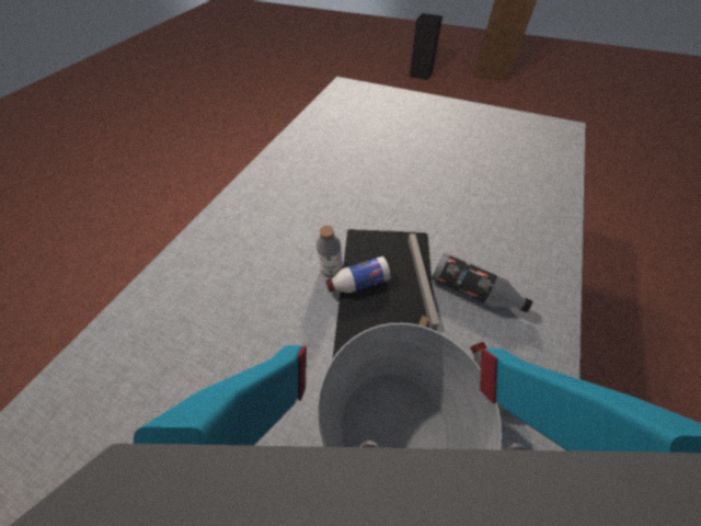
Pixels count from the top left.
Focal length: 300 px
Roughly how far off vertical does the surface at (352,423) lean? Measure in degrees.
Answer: approx. 90 deg
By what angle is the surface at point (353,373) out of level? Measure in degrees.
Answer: approx. 83 deg
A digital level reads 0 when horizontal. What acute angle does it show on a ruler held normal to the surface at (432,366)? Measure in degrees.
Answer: approx. 6 deg
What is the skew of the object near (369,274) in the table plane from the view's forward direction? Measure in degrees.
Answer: approx. 73 deg
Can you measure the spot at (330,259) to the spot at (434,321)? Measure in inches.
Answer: approx. 10.2 inches
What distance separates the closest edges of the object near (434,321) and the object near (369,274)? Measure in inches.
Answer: approx. 2.8 inches
